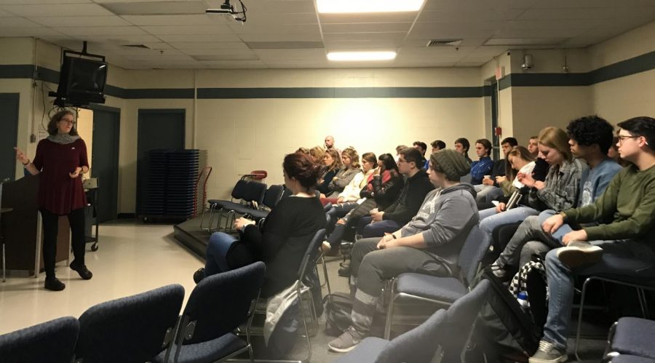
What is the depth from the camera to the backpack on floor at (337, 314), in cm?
284.8
